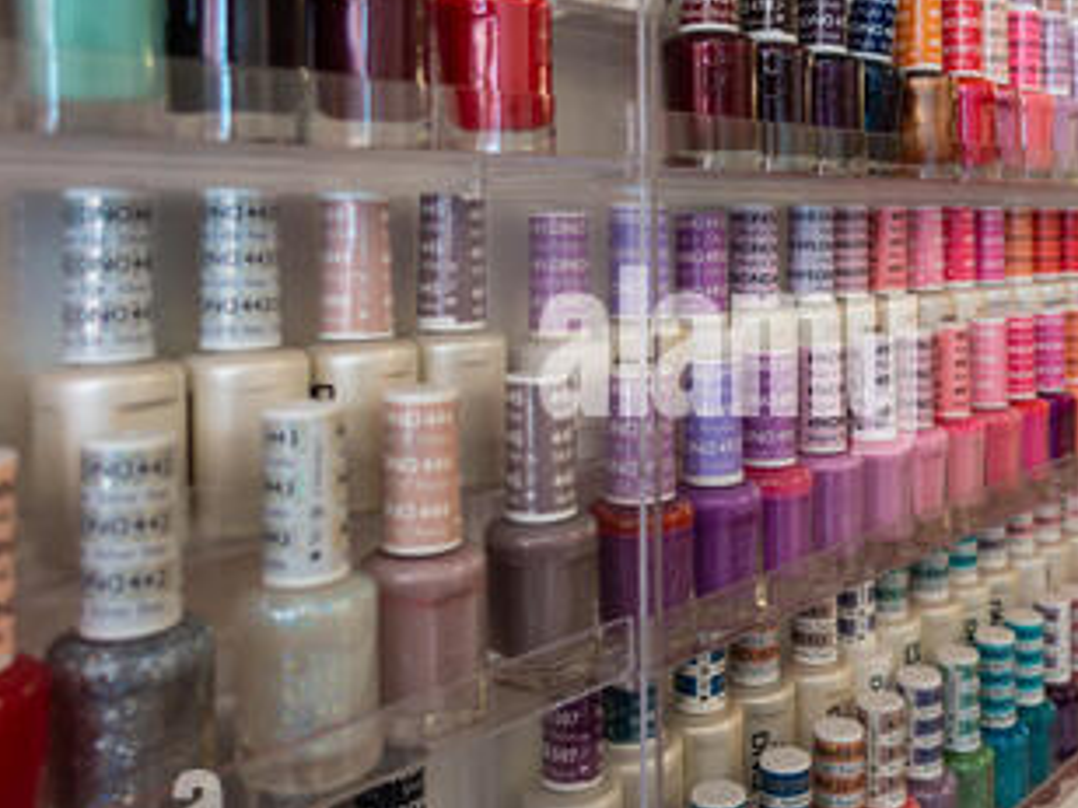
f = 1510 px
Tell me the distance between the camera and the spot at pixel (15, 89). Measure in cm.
25 centimeters.
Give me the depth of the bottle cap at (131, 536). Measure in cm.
27 centimeters.
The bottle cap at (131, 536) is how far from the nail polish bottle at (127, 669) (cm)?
2 centimeters.
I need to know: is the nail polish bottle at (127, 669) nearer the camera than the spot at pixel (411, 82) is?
Yes.
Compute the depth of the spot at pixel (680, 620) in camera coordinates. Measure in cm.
36 centimeters.
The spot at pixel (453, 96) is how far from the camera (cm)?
32 centimeters.
